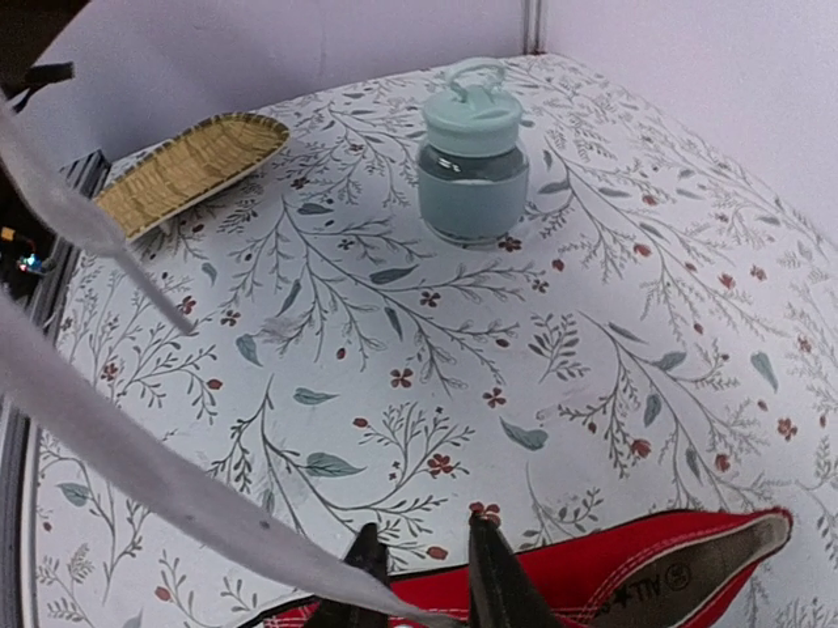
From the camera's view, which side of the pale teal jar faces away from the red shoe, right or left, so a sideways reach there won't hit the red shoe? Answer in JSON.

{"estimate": "left"}

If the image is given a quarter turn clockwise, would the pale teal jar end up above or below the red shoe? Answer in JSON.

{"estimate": "above"}

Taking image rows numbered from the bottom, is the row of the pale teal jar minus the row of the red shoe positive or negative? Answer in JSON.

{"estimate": "positive"}

